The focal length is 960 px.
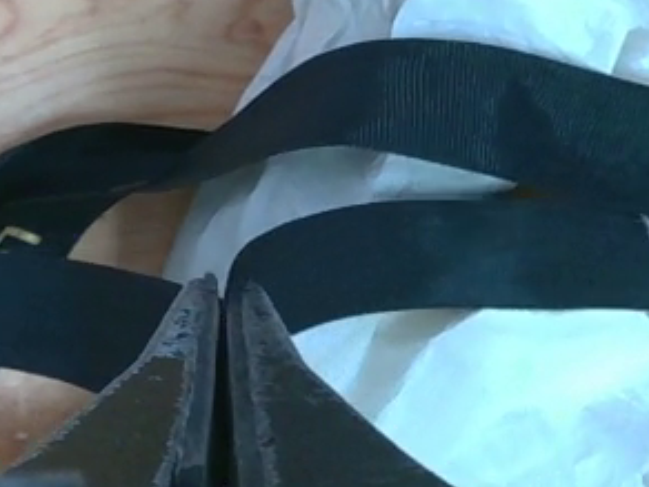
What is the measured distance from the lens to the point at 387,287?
185 mm

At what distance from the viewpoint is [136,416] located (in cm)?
9.2

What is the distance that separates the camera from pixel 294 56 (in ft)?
0.651

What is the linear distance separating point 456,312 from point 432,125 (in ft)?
0.141

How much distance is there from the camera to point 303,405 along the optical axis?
3.79 inches

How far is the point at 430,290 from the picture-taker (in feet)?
0.615

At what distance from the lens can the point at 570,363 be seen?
0.724ft

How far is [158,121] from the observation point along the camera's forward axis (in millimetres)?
225

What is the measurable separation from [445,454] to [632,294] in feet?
0.170

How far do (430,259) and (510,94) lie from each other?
3.4 cm

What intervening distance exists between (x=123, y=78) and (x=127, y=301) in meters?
0.053

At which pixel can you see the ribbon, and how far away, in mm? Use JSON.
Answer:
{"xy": [516, 123], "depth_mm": 180}

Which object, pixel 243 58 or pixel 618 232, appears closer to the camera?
pixel 618 232

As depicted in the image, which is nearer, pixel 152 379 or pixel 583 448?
pixel 152 379

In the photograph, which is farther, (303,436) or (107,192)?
(107,192)

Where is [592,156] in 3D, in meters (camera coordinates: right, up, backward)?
(0.051, 0.017, -0.190)

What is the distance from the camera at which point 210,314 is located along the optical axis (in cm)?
12.6

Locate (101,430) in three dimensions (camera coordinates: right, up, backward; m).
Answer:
(-0.021, -0.017, -0.088)
